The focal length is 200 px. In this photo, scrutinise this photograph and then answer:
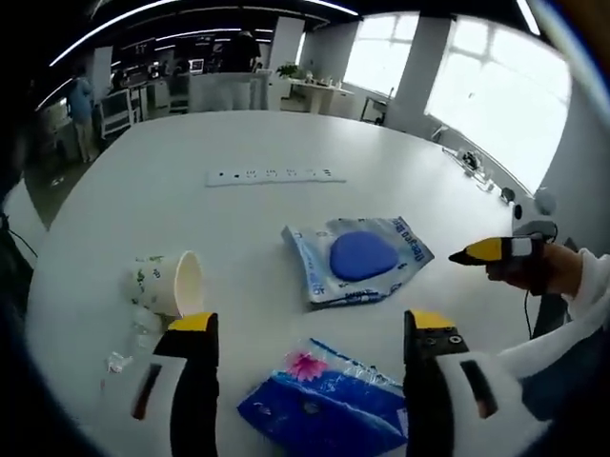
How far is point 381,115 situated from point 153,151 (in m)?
2.974

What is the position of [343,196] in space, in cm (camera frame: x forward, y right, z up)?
(38.8, 6.4, 5.8)

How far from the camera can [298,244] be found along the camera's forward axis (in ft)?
0.794

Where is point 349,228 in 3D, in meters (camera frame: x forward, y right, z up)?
(0.300, 0.058, -0.004)

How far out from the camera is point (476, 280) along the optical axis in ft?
0.965

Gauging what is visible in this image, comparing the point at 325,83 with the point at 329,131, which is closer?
the point at 329,131

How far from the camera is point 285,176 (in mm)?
398

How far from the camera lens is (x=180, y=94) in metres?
1.680

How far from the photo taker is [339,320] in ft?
0.687

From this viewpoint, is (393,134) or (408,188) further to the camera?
(393,134)

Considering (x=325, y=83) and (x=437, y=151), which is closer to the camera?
(x=437, y=151)

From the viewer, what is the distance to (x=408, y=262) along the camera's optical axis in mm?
280

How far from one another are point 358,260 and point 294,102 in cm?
507.2

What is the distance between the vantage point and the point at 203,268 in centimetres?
21.9

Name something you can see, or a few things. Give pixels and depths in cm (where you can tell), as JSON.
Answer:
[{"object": "white power strip", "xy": [275, 175], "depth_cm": 39.5}, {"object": "blue tissue pack", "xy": [326, 403]}, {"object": "paper cup", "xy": [169, 283], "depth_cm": 13.2}, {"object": "white table", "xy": [114, 200]}]

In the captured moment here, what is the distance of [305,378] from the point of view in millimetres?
139

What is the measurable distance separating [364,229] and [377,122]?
2751 mm

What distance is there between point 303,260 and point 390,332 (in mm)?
140
